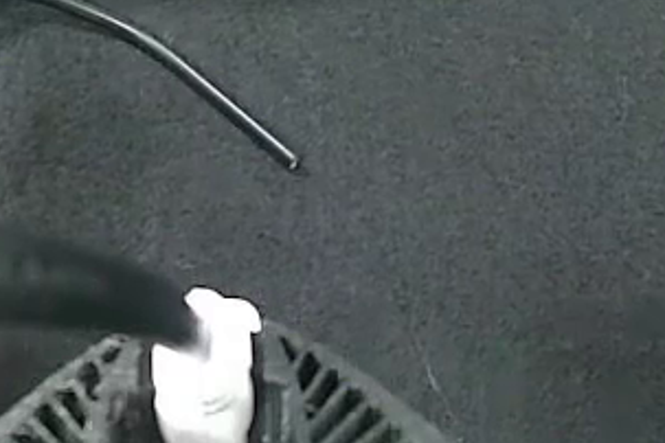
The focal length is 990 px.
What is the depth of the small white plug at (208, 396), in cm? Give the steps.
Real size: about 1.2 cm
Edges: (156, 396), (253, 396)
Size in the image = 253 - 156 = 97 px
Depth = focal length * real size / size in the image = 990 * 1.2 / 97 = 12.2 cm
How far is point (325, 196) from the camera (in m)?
0.26
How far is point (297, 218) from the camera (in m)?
0.26
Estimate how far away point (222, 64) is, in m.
0.28
